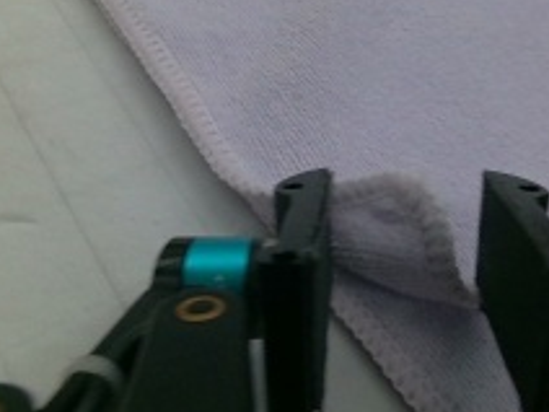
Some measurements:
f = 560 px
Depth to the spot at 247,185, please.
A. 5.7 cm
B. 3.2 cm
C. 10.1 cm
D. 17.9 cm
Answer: C
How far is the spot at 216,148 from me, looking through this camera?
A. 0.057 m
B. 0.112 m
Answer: B
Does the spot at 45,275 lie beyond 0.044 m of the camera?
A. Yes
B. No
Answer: A
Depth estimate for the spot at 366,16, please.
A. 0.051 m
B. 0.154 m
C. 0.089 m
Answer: B
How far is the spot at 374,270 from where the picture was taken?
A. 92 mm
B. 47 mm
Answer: A
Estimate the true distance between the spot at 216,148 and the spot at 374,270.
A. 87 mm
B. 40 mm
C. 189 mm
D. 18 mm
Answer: B
